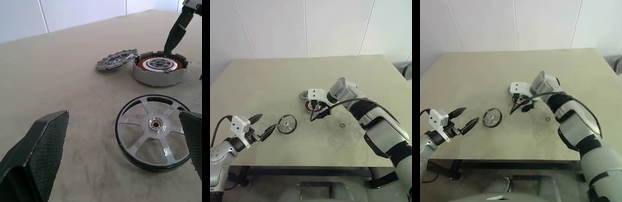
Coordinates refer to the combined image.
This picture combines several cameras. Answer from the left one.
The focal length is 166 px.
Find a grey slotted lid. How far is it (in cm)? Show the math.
Pixel: (117, 60)
Edge pixels: (95, 66), (137, 52)
Size in pixels = √((137 − 95)² + (66 − 52)²) = 44 px
Actual size ≈ 9.1 cm
Depth = focal length × actual size ÷ size in pixels = 166 × 9.1 ÷ 44 = 34.3 cm
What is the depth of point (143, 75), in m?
0.28
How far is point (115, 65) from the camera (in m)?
0.32
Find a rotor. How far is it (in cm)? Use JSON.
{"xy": [154, 130], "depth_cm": 18.0}
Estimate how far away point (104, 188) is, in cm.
15.5
